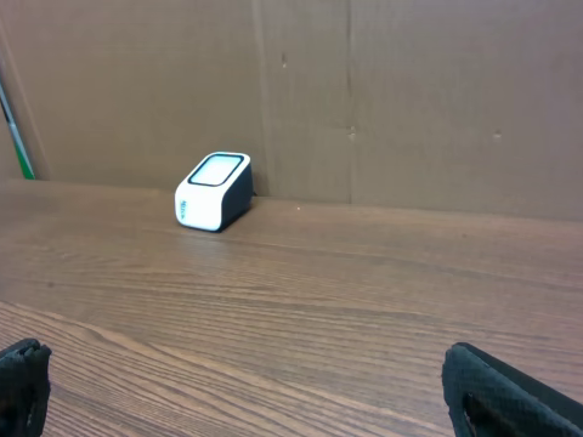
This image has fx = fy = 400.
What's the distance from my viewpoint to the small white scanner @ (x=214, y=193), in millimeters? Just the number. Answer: 582
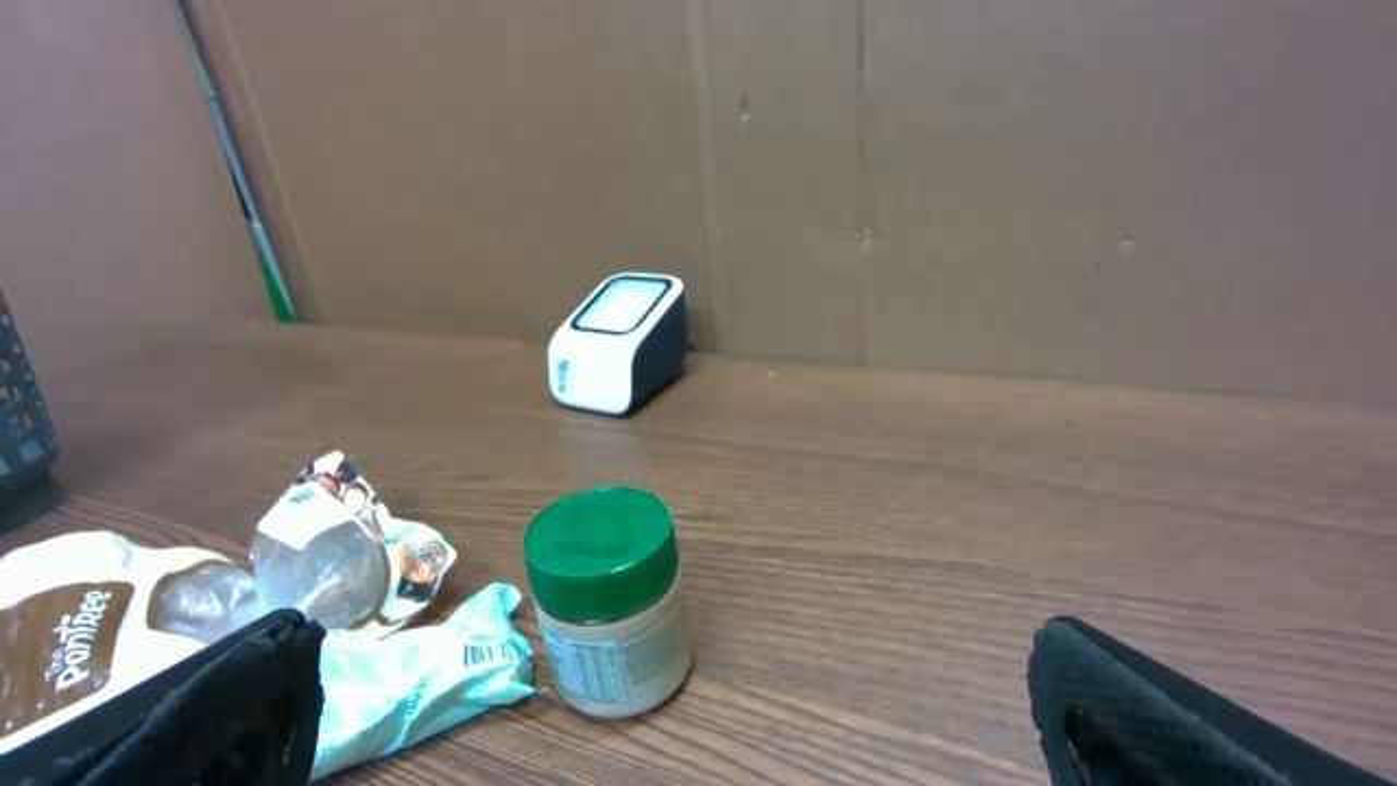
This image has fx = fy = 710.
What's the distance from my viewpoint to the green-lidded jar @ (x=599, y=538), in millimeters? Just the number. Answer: 303
